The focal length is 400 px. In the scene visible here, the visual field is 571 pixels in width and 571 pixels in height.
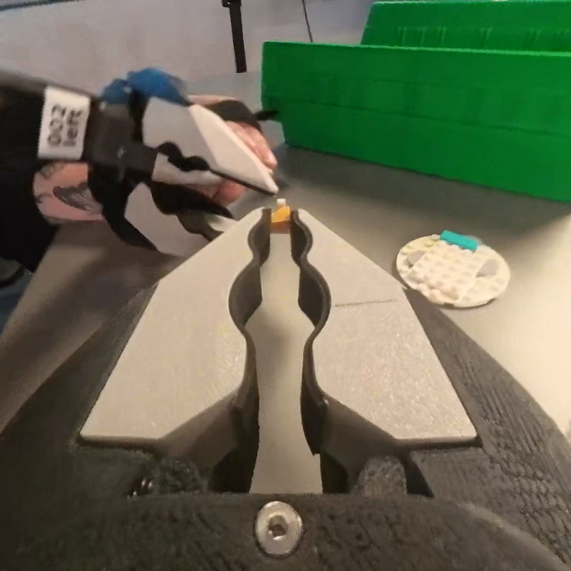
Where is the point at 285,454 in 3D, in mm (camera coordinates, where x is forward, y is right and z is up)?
(178, 0, -70)

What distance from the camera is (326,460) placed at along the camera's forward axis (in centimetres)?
17.4

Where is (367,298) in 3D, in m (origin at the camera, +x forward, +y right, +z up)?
(0.094, 0.019, -0.002)

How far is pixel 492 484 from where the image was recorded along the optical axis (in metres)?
0.061

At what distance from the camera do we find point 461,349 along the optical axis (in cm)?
8.2

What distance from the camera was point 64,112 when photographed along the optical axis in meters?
0.229

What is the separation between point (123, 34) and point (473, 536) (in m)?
3.026

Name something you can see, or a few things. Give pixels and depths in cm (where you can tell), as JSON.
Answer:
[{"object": "green bin", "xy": [451, 122], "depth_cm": 29.4}, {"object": "small orange brick", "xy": [281, 216]}, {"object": "round white studded plate", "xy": [454, 270], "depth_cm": 24.1}]

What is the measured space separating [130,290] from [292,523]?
0.238 m

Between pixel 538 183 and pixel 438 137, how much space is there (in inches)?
3.12

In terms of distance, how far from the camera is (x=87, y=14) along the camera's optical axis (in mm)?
2288

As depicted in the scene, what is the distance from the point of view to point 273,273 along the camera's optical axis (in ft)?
0.866

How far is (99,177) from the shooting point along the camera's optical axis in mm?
244

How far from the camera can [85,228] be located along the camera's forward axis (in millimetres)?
337
